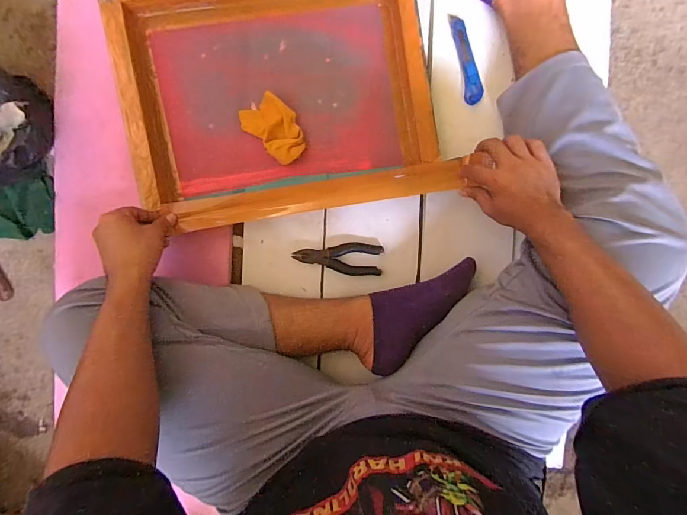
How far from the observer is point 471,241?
662 mm

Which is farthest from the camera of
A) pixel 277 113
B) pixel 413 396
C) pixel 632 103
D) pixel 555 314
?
pixel 632 103

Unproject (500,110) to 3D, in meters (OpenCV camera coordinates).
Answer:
(0.252, -0.235, 0.615)

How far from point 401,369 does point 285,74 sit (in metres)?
0.497

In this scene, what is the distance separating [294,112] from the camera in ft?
1.962

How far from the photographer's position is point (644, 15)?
0.643m

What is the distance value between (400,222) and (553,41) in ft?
1.148

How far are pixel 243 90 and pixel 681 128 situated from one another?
75.0cm

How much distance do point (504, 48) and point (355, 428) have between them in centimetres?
62.0

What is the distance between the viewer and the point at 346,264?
2.102 feet

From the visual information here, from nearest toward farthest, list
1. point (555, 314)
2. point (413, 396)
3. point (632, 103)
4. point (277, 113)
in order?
point (555, 314) → point (413, 396) → point (277, 113) → point (632, 103)

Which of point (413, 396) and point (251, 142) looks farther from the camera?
point (251, 142)

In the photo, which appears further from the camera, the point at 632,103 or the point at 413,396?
the point at 632,103

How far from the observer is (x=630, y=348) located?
409 millimetres

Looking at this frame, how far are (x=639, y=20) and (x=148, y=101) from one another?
2.664ft

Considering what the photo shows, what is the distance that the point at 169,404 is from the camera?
47.2cm

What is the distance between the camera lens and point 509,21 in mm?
600

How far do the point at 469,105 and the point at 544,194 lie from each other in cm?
22.7

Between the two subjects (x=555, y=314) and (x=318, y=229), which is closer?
(x=555, y=314)

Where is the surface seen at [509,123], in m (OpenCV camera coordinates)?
(0.264, -0.213, 0.608)

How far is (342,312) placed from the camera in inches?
23.45

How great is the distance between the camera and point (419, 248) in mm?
649

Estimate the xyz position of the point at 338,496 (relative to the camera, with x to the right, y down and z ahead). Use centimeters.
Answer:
(-0.5, 23.8, 38.2)
